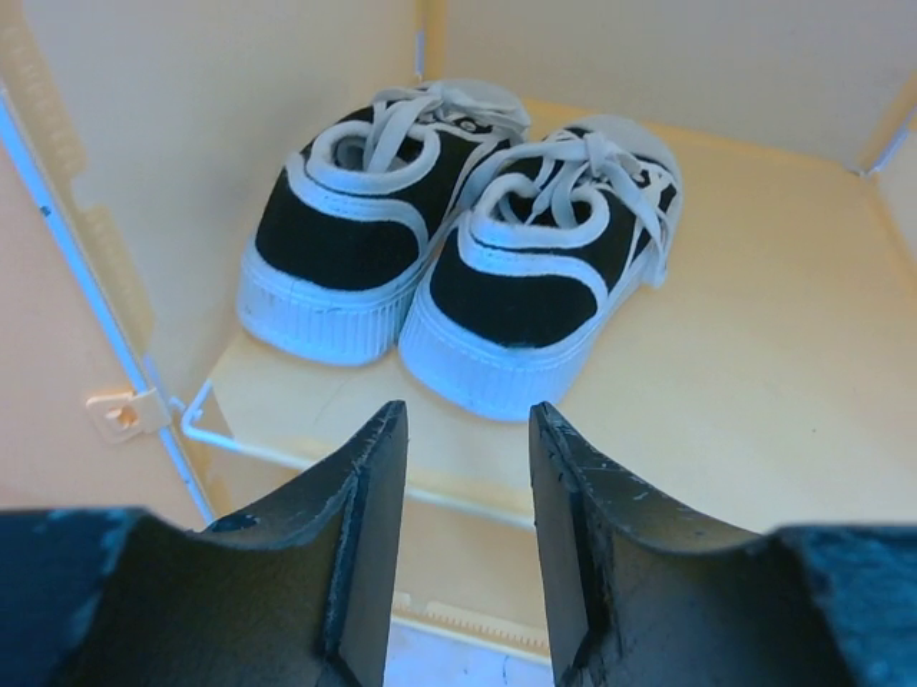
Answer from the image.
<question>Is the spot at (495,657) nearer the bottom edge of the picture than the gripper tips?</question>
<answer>yes</answer>
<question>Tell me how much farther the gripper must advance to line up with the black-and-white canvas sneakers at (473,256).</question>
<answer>6.9cm</answer>
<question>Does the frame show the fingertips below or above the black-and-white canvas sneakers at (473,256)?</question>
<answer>below</answer>
